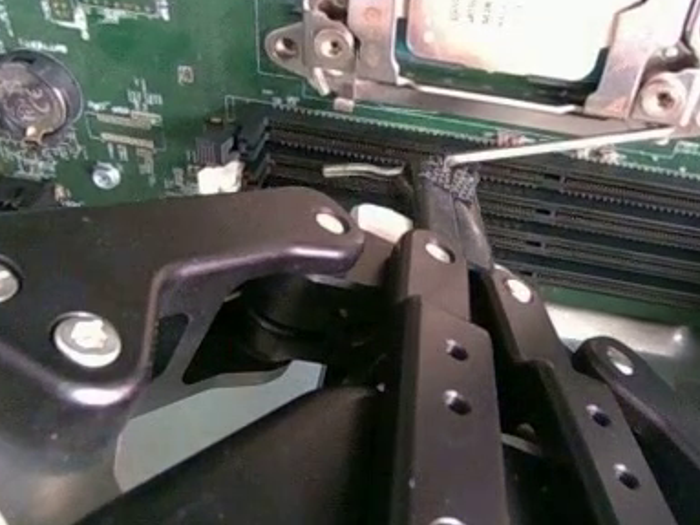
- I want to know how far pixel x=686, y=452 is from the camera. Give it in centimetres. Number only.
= 10.2
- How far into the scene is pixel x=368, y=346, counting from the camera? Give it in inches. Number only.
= 4.3
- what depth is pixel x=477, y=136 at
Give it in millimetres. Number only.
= 166
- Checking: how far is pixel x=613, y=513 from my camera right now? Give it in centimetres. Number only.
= 7.7
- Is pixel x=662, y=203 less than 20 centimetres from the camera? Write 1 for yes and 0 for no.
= 1
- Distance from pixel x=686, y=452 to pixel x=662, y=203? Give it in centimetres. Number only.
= 7.9
